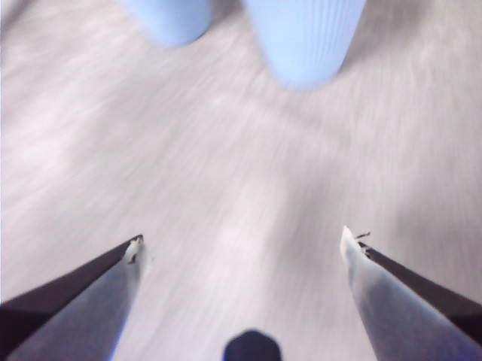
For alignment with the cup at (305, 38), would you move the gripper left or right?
The side of the gripper that the cup at (305, 38) is on is the right.
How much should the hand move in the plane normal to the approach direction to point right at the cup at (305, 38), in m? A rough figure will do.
The in-plane displacement from the gripper axis to the cup at (305, 38) amounts to 0.03 m to the right and 0.08 m up.
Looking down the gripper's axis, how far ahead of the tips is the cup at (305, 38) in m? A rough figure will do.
Counting only the direction the gripper points, the cup at (305, 38) is ahead of the jaw tips by 0.08 m.
